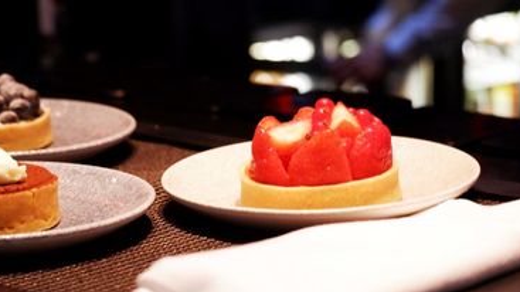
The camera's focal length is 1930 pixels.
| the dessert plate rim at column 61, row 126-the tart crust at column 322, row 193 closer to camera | The tart crust |
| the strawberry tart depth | 0.972 m |
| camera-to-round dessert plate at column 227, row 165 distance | 1.074 m |
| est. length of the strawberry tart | 0.077 m |
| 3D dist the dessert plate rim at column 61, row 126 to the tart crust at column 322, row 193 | 0.316 m |
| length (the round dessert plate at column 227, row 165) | 0.167 m |
